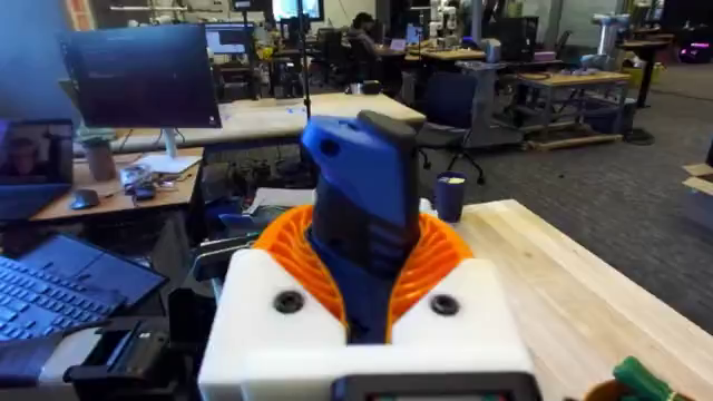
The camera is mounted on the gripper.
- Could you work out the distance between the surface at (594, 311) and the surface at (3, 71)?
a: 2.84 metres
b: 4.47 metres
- a
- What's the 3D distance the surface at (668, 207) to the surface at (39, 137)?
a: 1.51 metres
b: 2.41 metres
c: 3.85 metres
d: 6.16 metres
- c
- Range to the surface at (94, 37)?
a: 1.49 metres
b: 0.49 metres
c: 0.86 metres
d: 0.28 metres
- a
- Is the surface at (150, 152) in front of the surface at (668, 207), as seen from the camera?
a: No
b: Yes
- b
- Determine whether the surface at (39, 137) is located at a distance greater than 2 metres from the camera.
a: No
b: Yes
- a
